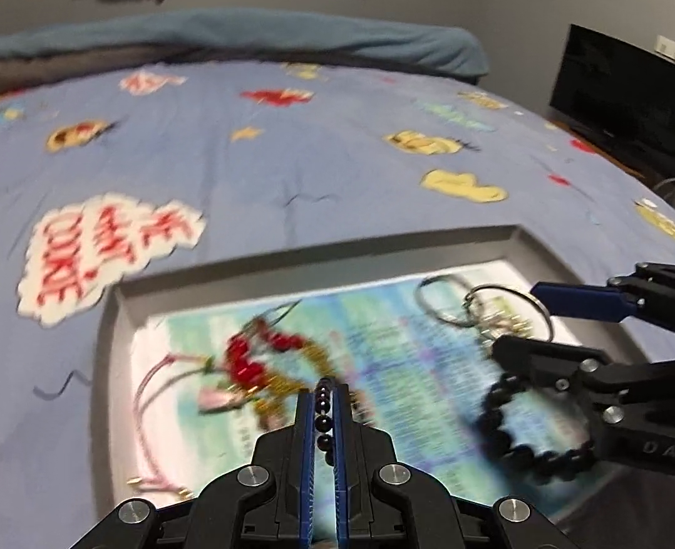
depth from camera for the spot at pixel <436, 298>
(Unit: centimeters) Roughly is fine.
25 cm

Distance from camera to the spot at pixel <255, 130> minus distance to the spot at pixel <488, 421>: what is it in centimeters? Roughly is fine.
30 cm

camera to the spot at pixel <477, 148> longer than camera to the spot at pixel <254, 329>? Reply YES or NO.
YES

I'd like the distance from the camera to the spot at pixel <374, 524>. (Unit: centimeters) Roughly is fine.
6 cm

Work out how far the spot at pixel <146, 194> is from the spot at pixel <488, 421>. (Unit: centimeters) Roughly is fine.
32 cm

